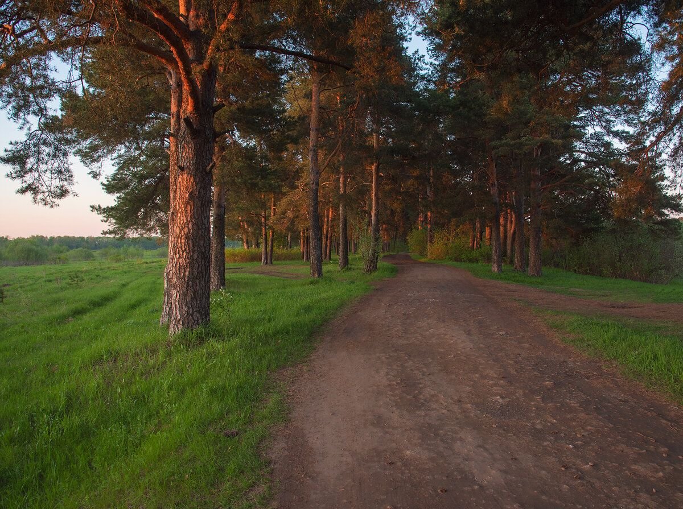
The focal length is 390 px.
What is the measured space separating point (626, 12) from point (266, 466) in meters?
8.95

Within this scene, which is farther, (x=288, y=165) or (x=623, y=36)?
(x=288, y=165)

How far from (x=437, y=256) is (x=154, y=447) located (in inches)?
1217

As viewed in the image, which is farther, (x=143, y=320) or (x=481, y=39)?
(x=143, y=320)

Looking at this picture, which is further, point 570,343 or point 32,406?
point 570,343

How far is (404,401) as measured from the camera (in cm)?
424

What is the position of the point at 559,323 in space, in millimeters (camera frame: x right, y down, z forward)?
(4321, 1378, 7789)

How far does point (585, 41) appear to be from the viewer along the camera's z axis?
723 centimetres

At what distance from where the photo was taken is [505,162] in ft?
78.6

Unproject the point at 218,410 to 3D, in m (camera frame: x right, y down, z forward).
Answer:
(-1.24, 1.59, 3.98)

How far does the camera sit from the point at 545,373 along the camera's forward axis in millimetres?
5102

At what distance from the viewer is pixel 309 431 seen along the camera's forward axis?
12.0ft

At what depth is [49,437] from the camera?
3.65 meters

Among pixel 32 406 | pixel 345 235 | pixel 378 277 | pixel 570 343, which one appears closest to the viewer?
pixel 32 406

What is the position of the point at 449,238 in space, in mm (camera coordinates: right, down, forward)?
(8829, -1344, 31953)

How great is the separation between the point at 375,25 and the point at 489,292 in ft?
30.1

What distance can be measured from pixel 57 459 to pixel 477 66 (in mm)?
8693

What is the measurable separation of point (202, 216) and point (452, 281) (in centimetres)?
1158

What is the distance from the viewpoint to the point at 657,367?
5008 mm

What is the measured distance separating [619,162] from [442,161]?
12.3 m

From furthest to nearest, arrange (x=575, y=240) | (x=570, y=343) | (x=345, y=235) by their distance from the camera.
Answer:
(x=575, y=240) > (x=345, y=235) > (x=570, y=343)

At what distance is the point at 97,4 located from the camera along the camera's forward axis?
16.1ft

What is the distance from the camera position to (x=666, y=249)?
2700 cm
